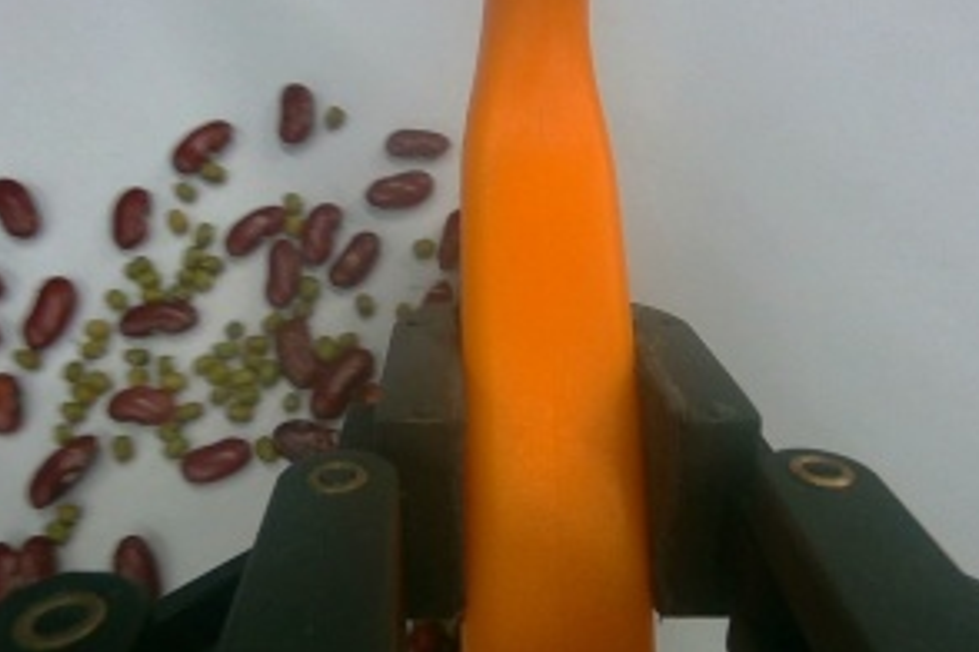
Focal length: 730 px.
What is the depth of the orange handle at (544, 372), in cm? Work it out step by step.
Actual span ≈ 1.8 cm
Opposite edges: (467, 372), (631, 372)
Span in the image = 631 - 467 = 164 px
Depth = focal length × actual span / span in the image = 730 × 1.8 / 164 = 8.0 cm
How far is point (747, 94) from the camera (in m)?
0.196
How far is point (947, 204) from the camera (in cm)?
19.2
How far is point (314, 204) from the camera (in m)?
0.171
